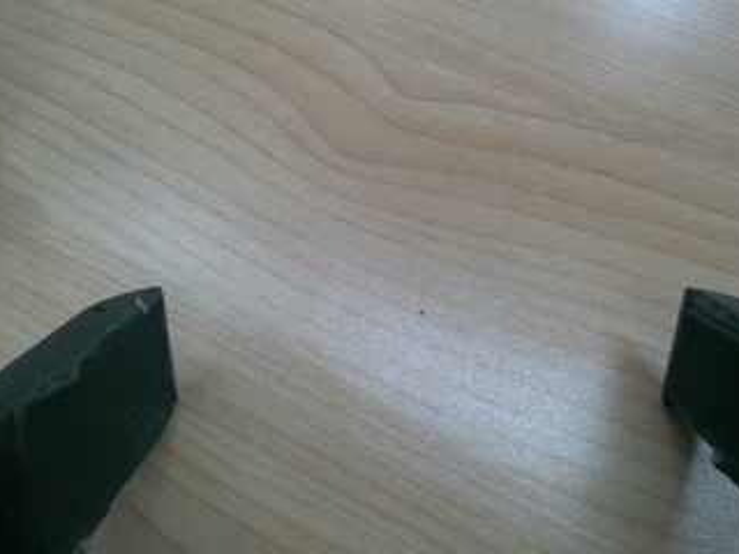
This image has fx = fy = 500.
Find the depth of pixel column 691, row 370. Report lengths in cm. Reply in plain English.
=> The distance from the camera to pixel column 691, row 370 is 7.8 centimetres.
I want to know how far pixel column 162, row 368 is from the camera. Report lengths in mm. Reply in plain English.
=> The depth of pixel column 162, row 368 is 81 millimetres.
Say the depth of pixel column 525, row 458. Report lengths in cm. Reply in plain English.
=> Relative to the camera, pixel column 525, row 458 sits at a depth of 9.4 centimetres.
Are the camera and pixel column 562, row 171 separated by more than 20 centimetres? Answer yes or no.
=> No.
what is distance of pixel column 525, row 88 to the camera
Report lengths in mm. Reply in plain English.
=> Pixel column 525, row 88 appears at a camera distance of 134 millimetres.
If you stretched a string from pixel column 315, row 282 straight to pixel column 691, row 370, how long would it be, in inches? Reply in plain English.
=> As the crow flies, pixel column 315, row 282 to pixel column 691, row 370 is 2.8 inches.
